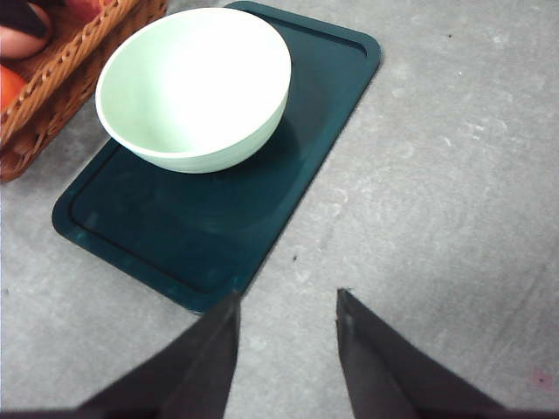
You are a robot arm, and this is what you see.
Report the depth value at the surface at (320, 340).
around 24.5 cm
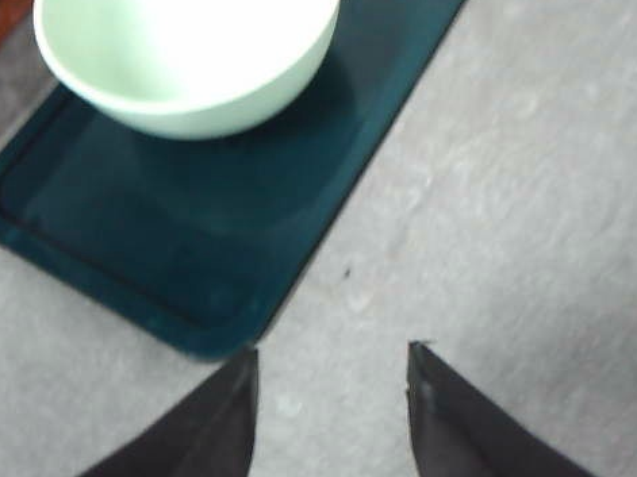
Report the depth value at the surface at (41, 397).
around 26.0 cm
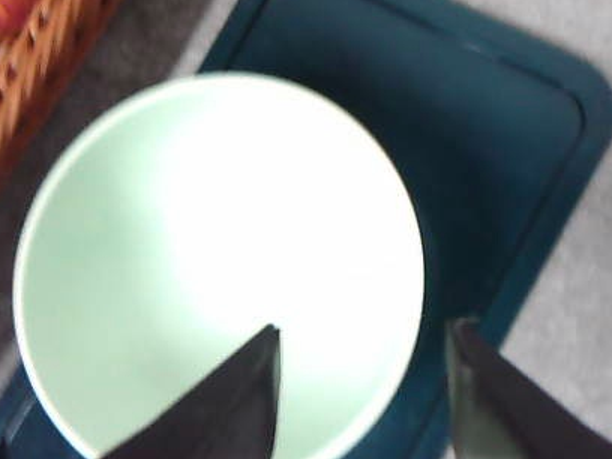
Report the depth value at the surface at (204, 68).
around 28.7 cm
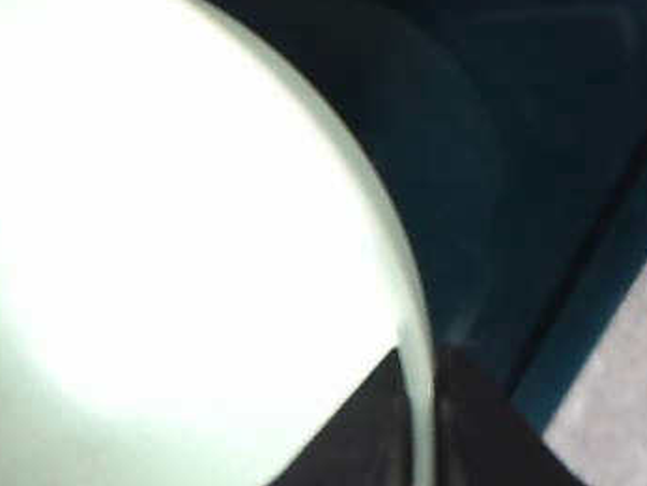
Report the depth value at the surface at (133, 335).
around 17.2 cm
